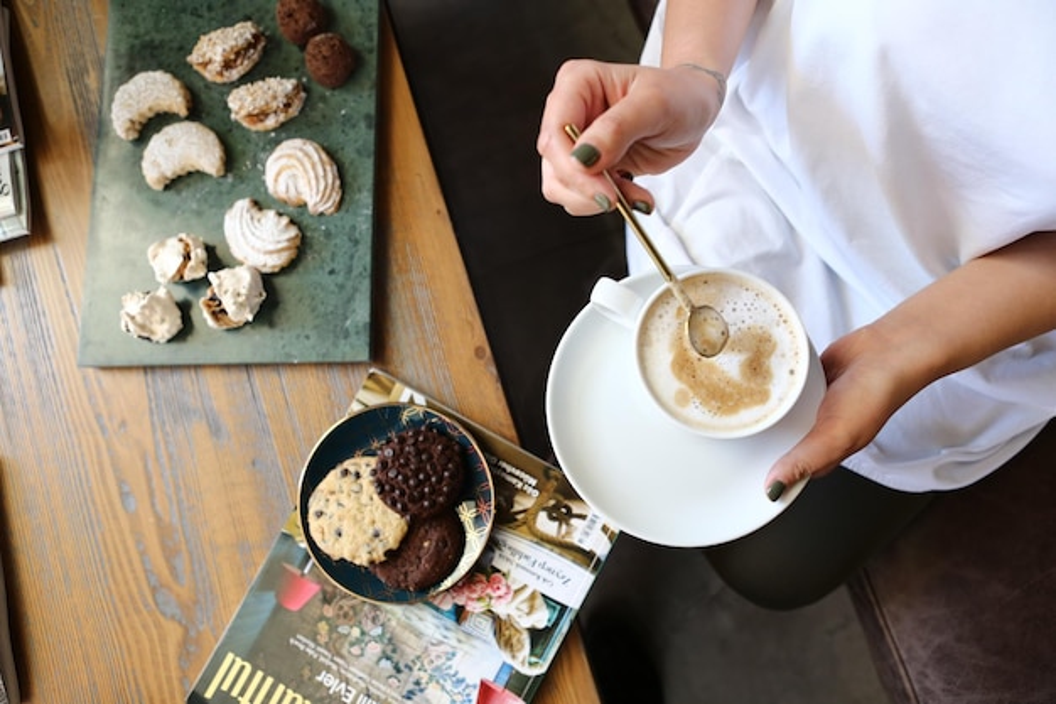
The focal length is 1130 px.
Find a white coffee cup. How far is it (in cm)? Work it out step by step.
Location: (726, 375)
Endpoints: (591, 296), (802, 389)
Apparent size = √((802 − 591)² + (389 − 296)²) = 231 px
Actual size ≈ 12.8 cm
Depth = focal length × actual size / apparent size = 1130 × 12.8 / 231 = 62.6 cm
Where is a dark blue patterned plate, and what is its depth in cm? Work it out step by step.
Location: (368, 444)
Endpoints: (360, 411), (442, 590)
Apparent size = √((442 − 360)² + (590 − 411)²) = 197 px
Actual size ≈ 13.2 cm
Depth = focal length × actual size / apparent size = 1130 × 13.2 / 197 = 75.7 cm
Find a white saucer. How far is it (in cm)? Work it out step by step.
Location: (658, 449)
Endpoints: (550, 372), (773, 517)
Apparent size = √((773 − 550)² + (517 − 372)²) = 266 px
Actual size ≈ 15.7 cm
Depth = focal length × actual size / apparent size = 1130 × 15.7 / 266 = 66.7 cm
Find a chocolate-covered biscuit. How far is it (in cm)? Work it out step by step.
Location: (420, 473)
Endpoints: (380, 495), (461, 449)
Apparent size = √((461 − 380)² + (495 − 449)²) = 93 px
Actual size ≈ 6.1 cm
Depth = focal length × actual size / apparent size = 1130 × 6.1 / 93 = 74.1 cm
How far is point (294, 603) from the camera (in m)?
0.763
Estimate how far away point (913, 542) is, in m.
0.897
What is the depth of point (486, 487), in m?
0.754
